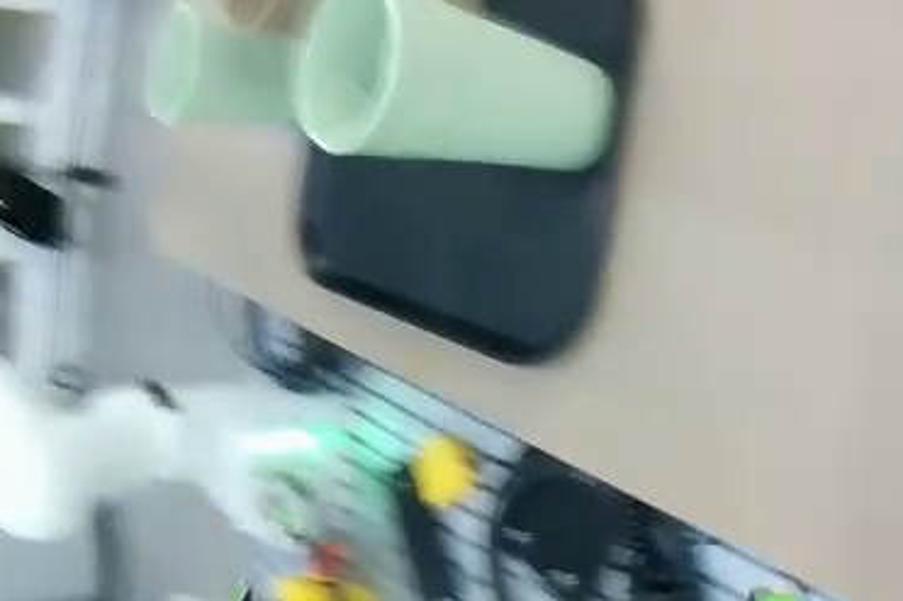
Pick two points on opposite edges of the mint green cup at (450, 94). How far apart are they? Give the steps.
Actual size ≈ 7.6 cm
Edge pixels: (424, 157), (483, 18)
Apparent size = sqrt((483 - 424)^2 + (157 - 18)^2) = 151 px
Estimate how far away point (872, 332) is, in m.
0.377
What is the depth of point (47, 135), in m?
3.678
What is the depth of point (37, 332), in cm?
390.5
